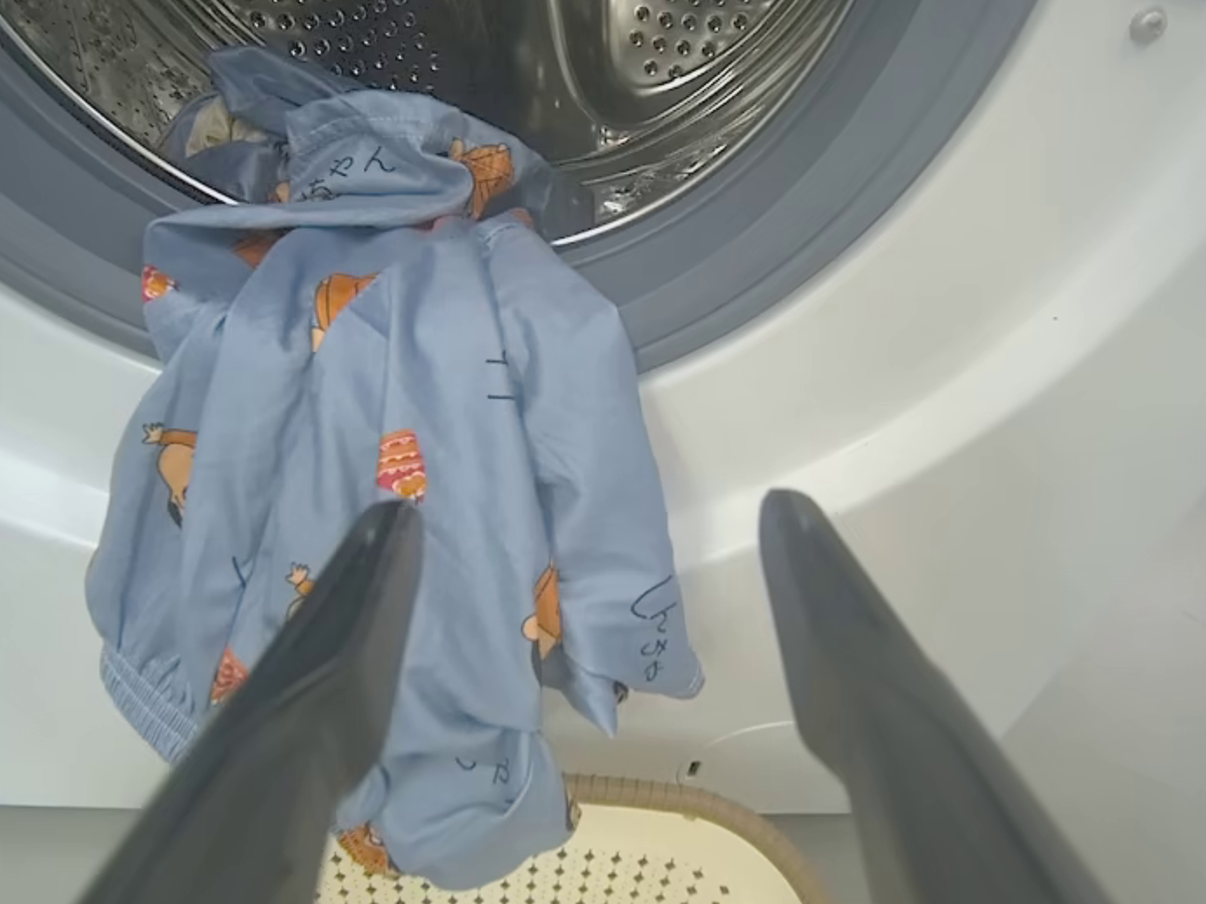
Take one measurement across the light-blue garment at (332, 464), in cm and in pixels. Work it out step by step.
Physical size ≈ 16.7 cm
Edge pixels: (127, 429), (666, 522)
Apparent size = √((666 - 127)² + (522 - 429)²) = 547 px
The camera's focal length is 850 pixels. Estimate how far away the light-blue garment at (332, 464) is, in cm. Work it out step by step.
Distance = focal length × physical size / apparent size = 850 × 16.7 / 547 = 26.0 cm
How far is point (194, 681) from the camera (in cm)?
25.4
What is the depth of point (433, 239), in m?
0.285
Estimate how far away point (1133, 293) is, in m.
0.243
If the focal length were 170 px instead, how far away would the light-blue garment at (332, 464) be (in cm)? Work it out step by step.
Distance = focal length × physical size / apparent size = 170 × 16.7 / 547 = 5.2 cm
